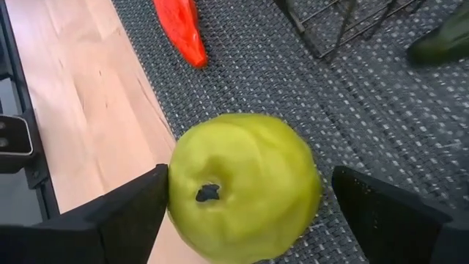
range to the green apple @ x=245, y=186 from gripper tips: 24 mm
